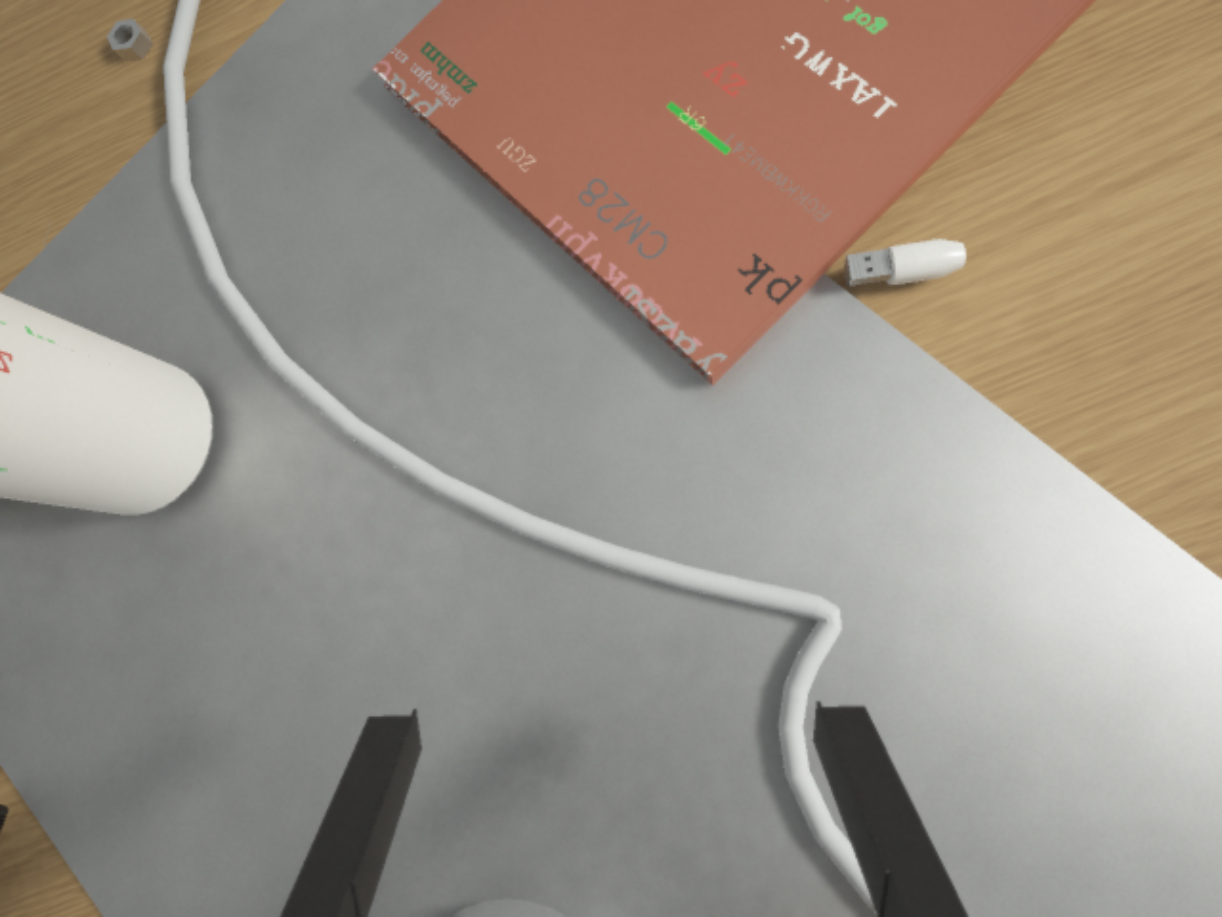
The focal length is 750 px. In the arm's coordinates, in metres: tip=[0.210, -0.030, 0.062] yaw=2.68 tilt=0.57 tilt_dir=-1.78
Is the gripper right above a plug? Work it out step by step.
Plug: pixel (905, 262)
Going straight down, the gripper lands at: (652, 687)
Error right in the picture ≈ 0.079 m
Error up in the picture ≈ 0.120 m
Picture right, in the arm's axes = (cos(yaw), sin(yaw)) = (cos(2.68), sin(2.68)) = (-0.895, 0.445)
Picture up, in the arm's axes = (-sin(yaw), cos(yaw)) = (-0.445, -0.895)
Move = error right * picture right + error up * picture up = 0.079 * (-0.895, 0.445) + 0.120 * (-0.445, -0.895) = (-0.124, -0.072) m
New position = tip + move = (0.210, -0.030) + (-0.124, -0.072) = (0.086, -0.102) m
Distance to move = sqrt((-0.124)^2 + (-0.072)^2) = 0.143 m
Lined up (within 0.02 m)? 0.143 >= 0.02, so no
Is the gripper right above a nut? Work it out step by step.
Nut: pixel (128, 41)
Going straight down, the gripper lands at: (652, 687)
Error right in the picture ≈ -0.194 m
Error up in the picture ≈ 0.241 m
Picture right, in the arm's axes = (cos(yaw), sin(yaw)) = (cos(2.68), sin(2.68)) = (-0.895, 0.445)
Picture up, in the arm's axes = (-sin(yaw), cos(yaw)) = (-0.445, -0.895)
Move = error right * picture right + error up * picture up = -0.194 * (-0.895, 0.445) + 0.241 * (-0.445, -0.895) = (0.066, -0.302) m
New position = tip + move = (0.210, -0.030) + (0.066, -0.302) = (0.276, -0.332) m
Distance to move = sqrt(0.066^2 + (-0.302)^2) = 0.309 m
Lined up (within 0.02 m)? 0.309 >= 0.02, so no
